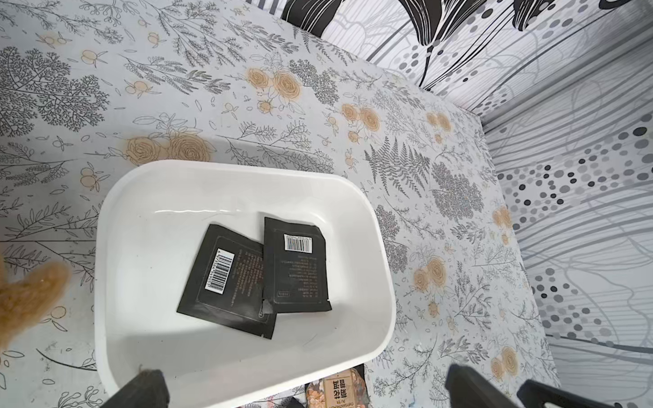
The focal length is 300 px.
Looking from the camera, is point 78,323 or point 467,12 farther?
point 467,12

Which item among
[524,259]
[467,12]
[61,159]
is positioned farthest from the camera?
[524,259]

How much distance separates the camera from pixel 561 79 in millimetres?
652

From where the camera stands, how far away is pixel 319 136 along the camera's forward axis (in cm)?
40.9

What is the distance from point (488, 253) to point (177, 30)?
567 mm

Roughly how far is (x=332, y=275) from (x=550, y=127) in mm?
604

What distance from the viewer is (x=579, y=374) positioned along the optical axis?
0.597 meters

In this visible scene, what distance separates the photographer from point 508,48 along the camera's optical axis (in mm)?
585

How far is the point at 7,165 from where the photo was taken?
0.676 ft

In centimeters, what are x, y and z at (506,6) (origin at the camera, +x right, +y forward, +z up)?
(27.8, 51.0, 28.9)

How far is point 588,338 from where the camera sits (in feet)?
1.947

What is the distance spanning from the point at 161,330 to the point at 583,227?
726 mm

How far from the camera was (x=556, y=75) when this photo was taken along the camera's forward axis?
65.5 cm

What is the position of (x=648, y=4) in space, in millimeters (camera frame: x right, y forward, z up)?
(513, 543, 300)

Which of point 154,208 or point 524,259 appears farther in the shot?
point 524,259

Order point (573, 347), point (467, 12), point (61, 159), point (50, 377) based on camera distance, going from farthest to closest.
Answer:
1. point (573, 347)
2. point (467, 12)
3. point (61, 159)
4. point (50, 377)

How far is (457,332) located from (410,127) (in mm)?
316

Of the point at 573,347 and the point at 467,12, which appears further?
the point at 573,347

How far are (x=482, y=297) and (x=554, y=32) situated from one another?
44.6 cm

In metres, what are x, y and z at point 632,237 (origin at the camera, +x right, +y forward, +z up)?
(0.518, 0.566, -0.055)

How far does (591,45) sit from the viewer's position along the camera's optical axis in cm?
60.5

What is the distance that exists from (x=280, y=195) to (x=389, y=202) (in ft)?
0.655

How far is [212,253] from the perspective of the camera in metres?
0.266
